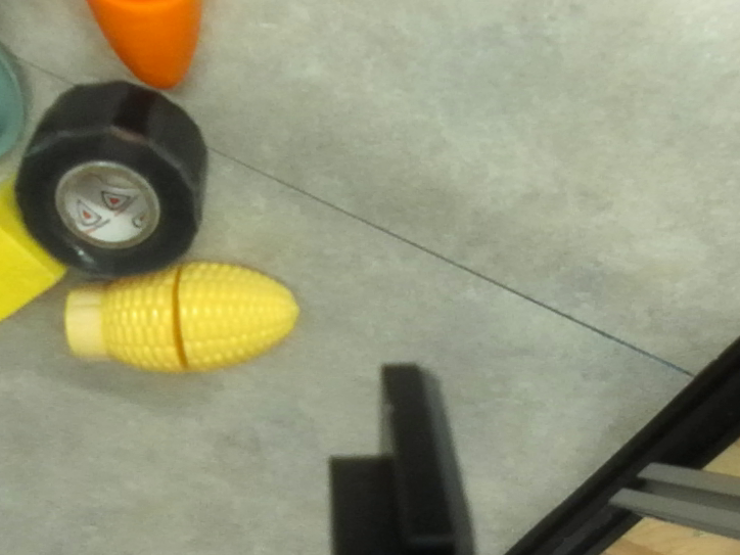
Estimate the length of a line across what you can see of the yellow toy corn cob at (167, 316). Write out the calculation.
Actual size ≈ 8.0 cm
Edges: (65, 316), (298, 316)
Size in pixels = 298 − 65 = 233 px
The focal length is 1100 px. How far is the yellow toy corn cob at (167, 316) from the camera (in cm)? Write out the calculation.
Depth = focal length × actual size / size in pixels = 1100 × 8.0 / 233 = 37.8 cm
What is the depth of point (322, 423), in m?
0.45
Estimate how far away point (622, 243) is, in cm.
38.0
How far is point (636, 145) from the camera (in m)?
0.35
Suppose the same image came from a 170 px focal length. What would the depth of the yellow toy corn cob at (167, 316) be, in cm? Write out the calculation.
Depth = focal length × actual size / size in pixels = 170 × 8.0 / 233 = 5.8 cm
